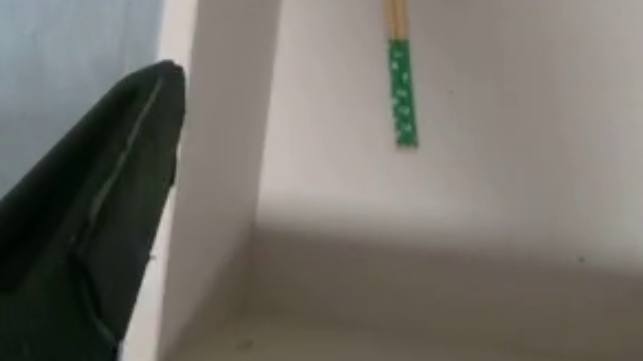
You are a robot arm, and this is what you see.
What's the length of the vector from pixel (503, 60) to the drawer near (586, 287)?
15.3cm
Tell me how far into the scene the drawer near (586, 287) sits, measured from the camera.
44.6cm
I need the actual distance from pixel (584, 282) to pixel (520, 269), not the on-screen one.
4.0cm
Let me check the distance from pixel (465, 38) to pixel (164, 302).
24.0cm
